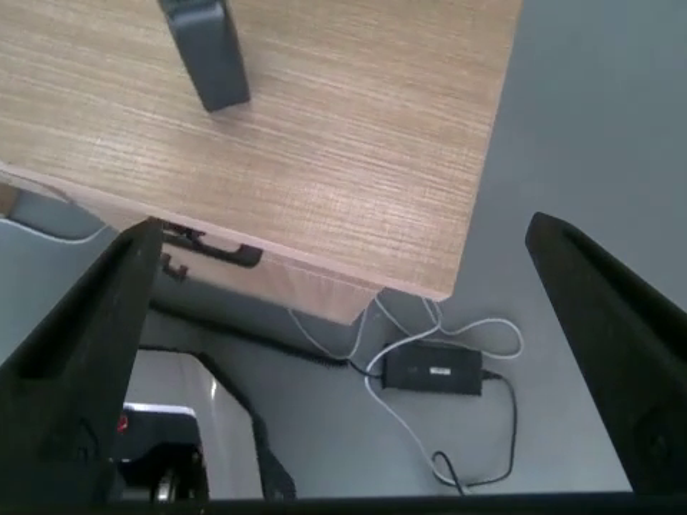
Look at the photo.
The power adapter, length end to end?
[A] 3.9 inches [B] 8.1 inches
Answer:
[B] 8.1 inches
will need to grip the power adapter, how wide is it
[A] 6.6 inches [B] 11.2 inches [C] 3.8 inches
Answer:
[C] 3.8 inches
